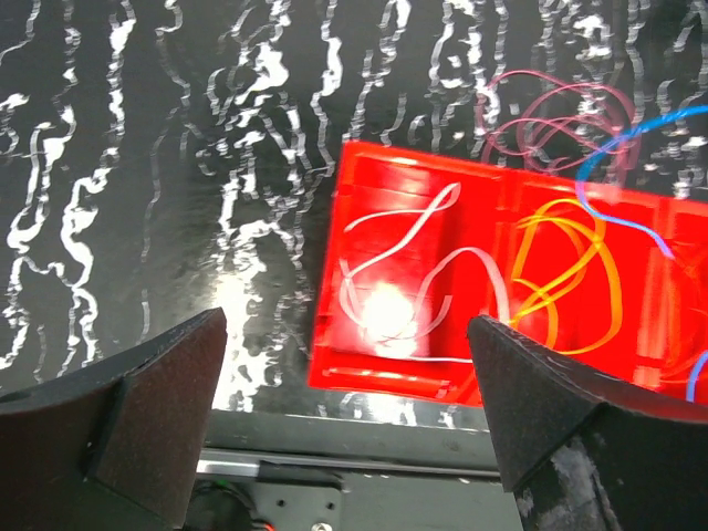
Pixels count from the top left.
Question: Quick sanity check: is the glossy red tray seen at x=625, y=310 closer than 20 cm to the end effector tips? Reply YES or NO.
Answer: NO.

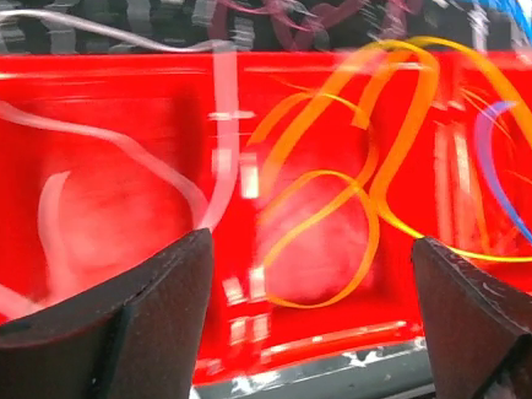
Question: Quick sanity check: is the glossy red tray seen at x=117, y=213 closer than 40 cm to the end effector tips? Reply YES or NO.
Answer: YES.

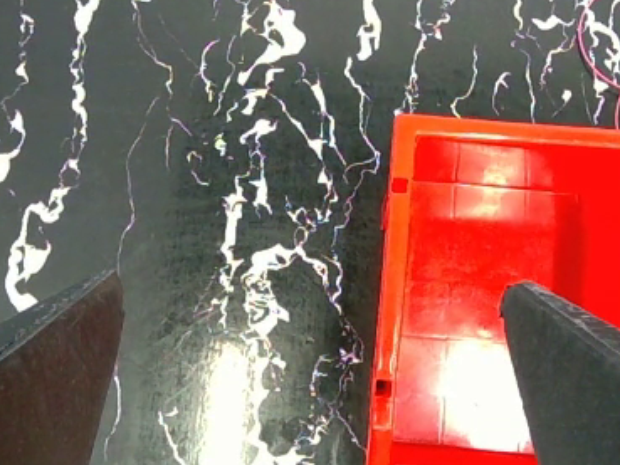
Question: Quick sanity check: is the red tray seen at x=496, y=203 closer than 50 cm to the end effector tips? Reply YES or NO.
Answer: YES.

